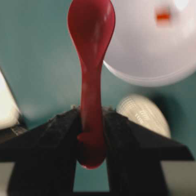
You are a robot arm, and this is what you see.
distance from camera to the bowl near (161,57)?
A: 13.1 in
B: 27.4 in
A
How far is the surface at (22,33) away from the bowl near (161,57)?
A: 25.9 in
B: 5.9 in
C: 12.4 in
C
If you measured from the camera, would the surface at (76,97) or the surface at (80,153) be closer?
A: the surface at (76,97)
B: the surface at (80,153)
B
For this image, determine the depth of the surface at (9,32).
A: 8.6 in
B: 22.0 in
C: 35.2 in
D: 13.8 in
B
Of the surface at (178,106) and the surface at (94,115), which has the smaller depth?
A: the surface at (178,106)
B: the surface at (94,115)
B
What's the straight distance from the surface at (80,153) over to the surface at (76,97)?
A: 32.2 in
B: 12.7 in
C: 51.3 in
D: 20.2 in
B
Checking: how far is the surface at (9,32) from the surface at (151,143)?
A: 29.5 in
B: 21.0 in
B
